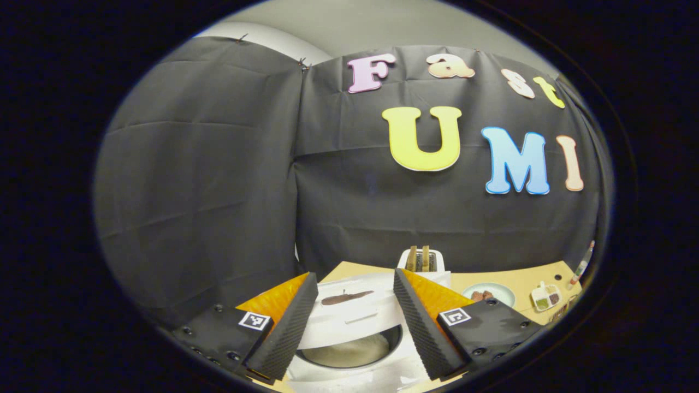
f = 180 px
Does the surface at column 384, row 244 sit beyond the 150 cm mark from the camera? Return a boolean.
false
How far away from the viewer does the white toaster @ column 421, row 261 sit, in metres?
About 0.464 m from the camera.
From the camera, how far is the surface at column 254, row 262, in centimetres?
67.7 cm, roughly.
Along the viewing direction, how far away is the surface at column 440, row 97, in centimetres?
Its depth is about 61.3 cm.
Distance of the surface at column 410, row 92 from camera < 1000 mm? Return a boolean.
true
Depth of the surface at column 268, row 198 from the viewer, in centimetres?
That's 77.4 cm.
